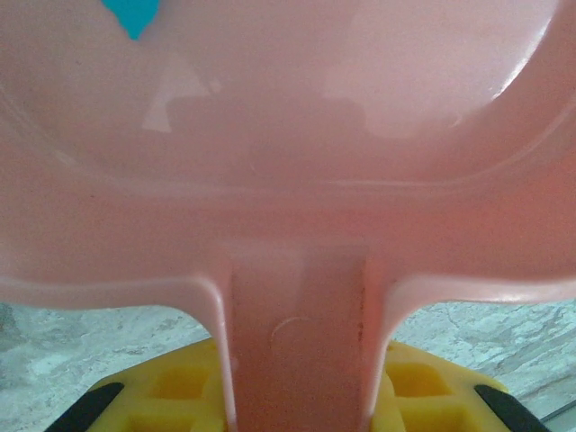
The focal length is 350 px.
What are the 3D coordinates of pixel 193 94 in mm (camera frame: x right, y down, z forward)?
(-21, -26, 75)

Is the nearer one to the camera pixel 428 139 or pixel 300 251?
pixel 300 251

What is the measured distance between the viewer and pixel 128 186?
7.8 cm

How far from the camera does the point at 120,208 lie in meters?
0.069

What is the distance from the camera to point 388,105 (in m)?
0.078

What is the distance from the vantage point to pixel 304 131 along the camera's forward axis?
3.10 inches

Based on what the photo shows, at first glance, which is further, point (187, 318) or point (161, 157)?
point (187, 318)

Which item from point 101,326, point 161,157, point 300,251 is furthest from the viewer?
point 101,326

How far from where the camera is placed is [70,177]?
0.075 metres

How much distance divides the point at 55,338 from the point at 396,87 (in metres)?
0.135

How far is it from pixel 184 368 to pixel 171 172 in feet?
0.138

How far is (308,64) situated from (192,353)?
6.5 cm

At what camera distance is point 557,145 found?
72 millimetres

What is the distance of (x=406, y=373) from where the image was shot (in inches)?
2.70

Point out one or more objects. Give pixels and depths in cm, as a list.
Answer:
- glossy plastic dustpan (288, 180): 8.2 cm

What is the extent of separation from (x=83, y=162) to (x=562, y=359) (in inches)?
8.29

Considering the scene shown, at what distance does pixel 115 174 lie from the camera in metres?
0.079

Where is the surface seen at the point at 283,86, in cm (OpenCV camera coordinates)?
(-0.2, -2.8, 7.5)
